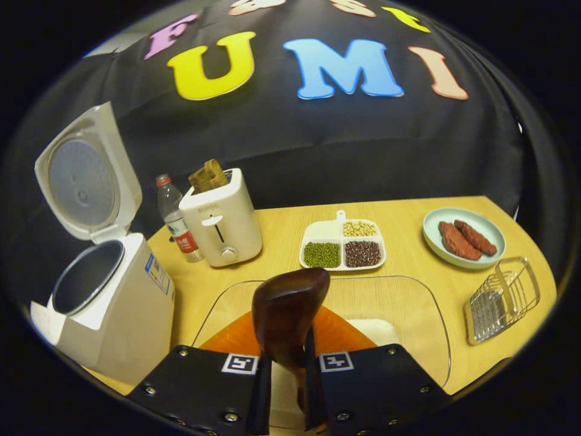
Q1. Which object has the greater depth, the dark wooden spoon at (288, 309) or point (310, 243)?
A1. point (310, 243)

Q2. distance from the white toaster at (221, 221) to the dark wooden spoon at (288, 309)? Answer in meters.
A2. 0.25

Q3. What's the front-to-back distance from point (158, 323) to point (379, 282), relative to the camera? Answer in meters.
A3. 0.10

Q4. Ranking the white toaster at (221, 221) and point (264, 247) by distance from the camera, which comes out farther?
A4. point (264, 247)

